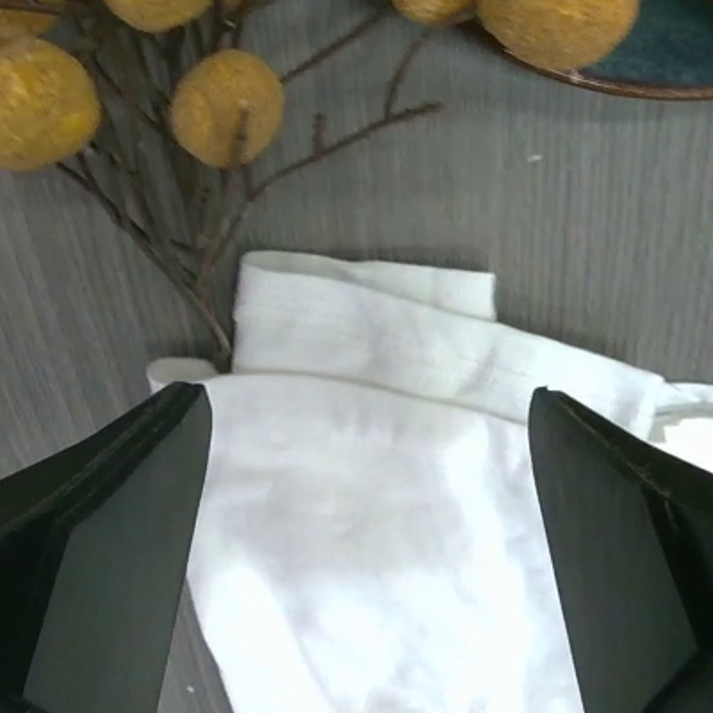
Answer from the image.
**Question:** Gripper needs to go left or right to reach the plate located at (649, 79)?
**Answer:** right

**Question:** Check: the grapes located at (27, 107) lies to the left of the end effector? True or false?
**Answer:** true

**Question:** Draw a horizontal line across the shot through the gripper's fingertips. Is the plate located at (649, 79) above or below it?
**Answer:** above

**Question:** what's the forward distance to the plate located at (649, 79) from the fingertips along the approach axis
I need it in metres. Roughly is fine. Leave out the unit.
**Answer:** 0.07

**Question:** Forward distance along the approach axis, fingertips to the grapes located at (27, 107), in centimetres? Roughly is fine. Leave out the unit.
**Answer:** 2

